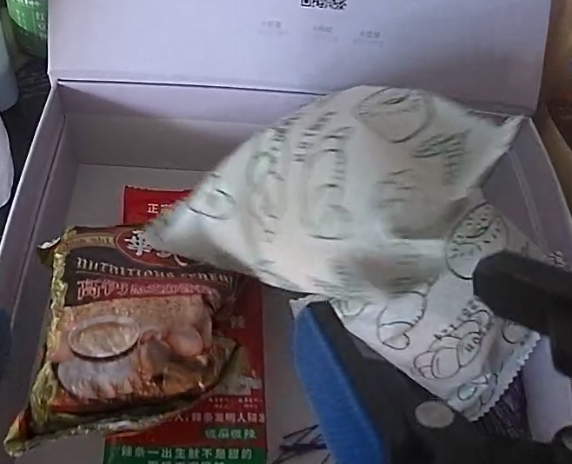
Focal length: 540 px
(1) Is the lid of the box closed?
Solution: No, it is open.
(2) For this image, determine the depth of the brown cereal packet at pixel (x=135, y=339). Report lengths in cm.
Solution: 14.2 cm.
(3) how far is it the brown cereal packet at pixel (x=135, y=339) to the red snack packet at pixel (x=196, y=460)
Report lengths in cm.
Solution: 5.7 cm.
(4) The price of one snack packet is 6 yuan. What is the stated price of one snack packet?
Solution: 6 yuan
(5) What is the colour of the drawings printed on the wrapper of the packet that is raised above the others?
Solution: The drawings on the wrapper are dark green.
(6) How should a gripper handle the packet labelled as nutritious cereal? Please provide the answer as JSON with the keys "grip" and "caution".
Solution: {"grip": "Hold the packet gently by its sealed edge or across its body.", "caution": "Avoid squeezing hard, as the wrapper could burst or the contents could be crushed."}
